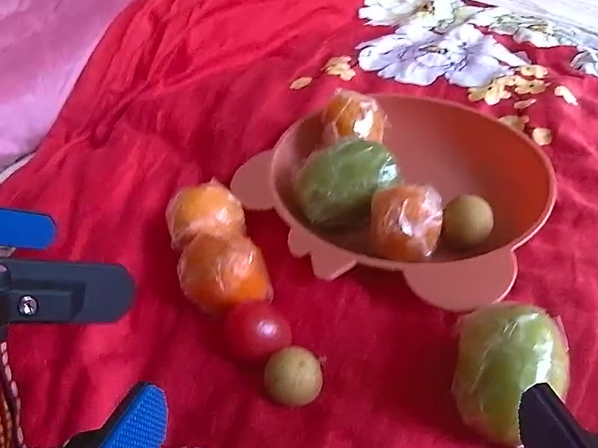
> In a photo editor, should I drag the small brown fruit @ 294,377 left or right to bring it horizontally closer to the wrapped green fruit @ 507,369?
Options: left | right
right
> The wrapped green fruit @ 507,369 should sit in the middle of the final image. Trimming is not allowed, only adding canvas: which side, right or left?
Options: right | left
right
> To grab the pink bowl @ 532,164, should the gripper move toward the left or right side of the image?
Options: left | right
right
